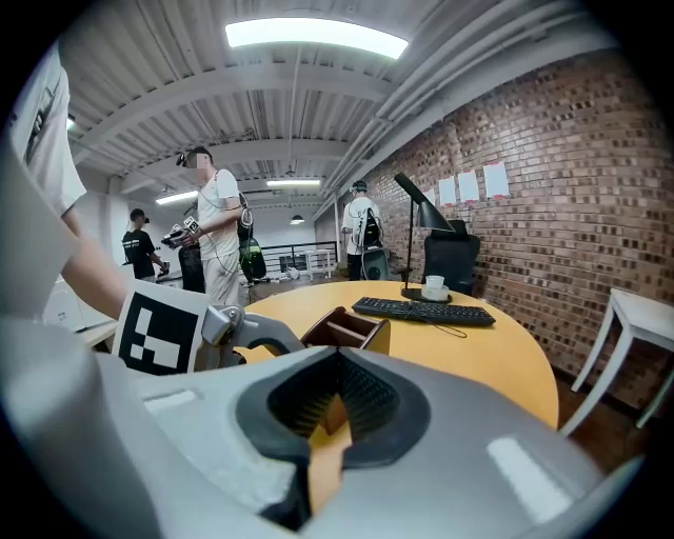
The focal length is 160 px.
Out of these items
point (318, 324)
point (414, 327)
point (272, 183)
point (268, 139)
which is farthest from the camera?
point (272, 183)

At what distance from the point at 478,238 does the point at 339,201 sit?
4.200m

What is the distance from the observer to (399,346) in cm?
34.2

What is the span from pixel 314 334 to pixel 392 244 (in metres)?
2.604

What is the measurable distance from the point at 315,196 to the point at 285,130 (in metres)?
2.565

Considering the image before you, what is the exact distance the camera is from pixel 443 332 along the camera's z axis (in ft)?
1.212

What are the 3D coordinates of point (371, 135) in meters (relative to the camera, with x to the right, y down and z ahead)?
(0.494, -2.048, 1.989)

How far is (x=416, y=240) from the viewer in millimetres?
2077

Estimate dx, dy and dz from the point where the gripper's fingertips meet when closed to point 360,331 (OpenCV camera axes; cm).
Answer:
(4.6, 6.0, 16.9)

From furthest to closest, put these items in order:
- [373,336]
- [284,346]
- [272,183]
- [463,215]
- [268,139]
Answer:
[272,183] > [268,139] > [463,215] > [373,336] > [284,346]

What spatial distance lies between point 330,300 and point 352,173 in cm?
397.3

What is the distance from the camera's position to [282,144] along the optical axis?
2366 mm

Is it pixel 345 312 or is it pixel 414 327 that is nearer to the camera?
pixel 345 312

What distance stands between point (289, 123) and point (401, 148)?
1842 millimetres

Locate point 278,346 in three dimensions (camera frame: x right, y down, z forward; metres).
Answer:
(-0.066, 0.086, 0.157)

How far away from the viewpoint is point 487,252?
1.143 metres

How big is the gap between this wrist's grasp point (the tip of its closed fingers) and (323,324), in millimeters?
163

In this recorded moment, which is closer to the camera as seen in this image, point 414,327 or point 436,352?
point 436,352

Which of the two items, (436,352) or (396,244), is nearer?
(436,352)

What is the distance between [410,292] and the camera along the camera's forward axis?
653 millimetres

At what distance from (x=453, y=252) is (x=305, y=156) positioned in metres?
2.889

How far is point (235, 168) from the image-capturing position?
304.6cm

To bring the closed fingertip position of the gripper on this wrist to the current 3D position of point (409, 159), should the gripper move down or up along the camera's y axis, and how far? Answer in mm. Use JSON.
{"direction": "up", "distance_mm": 1603}

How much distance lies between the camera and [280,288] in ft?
11.630

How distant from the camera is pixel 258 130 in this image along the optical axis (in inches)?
78.06

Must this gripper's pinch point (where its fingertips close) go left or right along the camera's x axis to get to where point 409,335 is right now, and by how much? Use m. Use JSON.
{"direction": "right", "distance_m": 0.193}

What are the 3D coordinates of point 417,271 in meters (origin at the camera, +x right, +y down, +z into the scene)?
(1.124, 0.035, 2.137)
